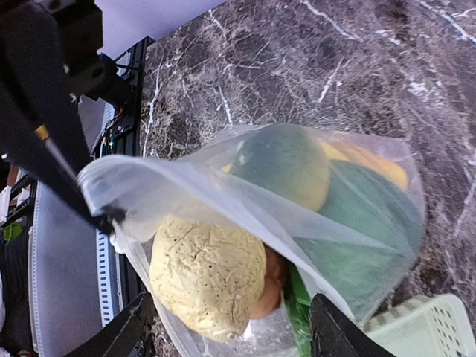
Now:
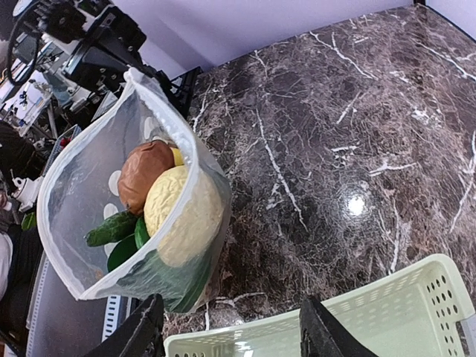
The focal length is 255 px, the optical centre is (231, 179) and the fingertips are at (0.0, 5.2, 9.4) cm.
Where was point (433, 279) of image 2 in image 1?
[437, 304]
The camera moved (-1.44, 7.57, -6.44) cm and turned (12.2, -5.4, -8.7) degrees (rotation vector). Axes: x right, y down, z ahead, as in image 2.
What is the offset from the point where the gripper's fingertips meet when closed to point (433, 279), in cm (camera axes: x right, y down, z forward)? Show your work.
Same point in image 1: (437, 304)
Lens distortion: too large to triangulate
Depth by eye: about 17.4 cm
Right of the camera: about 18.9 cm
Down from the camera: about 9.4 cm
Offset = (right, down, depth) - fingertips = (18.9, 9.4, 17.4) - (0.0, 5.2, 9.4) = (18.9, 4.2, 8.0) cm
Between the fingers? no
